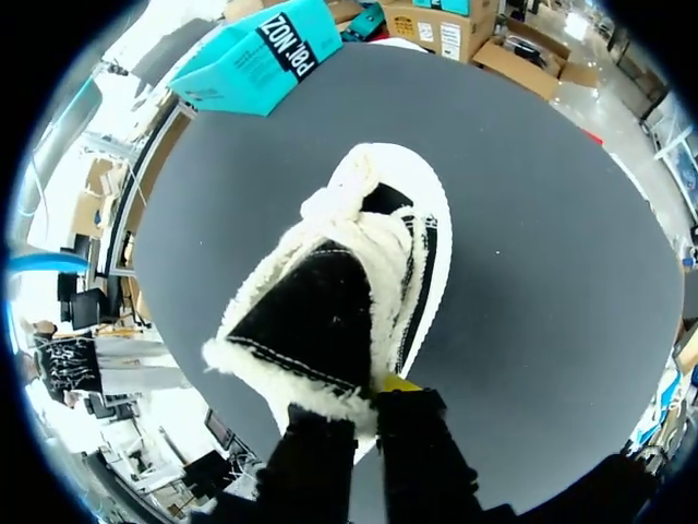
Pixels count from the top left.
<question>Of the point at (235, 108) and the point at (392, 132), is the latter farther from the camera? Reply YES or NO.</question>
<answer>NO</answer>
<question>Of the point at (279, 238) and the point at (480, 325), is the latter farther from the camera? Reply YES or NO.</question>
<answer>NO</answer>
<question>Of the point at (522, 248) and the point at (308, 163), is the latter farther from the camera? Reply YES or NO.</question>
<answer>YES</answer>
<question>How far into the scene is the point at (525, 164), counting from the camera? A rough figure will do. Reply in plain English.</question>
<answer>Approximately 188 mm.</answer>
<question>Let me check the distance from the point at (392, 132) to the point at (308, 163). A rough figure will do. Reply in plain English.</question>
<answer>That's roughly 108 mm.</answer>
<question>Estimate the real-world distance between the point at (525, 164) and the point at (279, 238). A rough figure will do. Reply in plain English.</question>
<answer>299 mm</answer>
